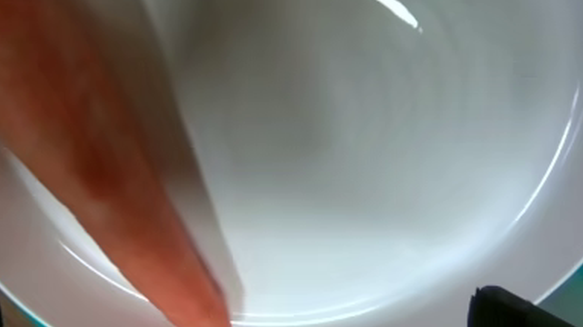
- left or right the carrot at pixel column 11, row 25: left
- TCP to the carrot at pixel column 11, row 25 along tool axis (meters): 0.03
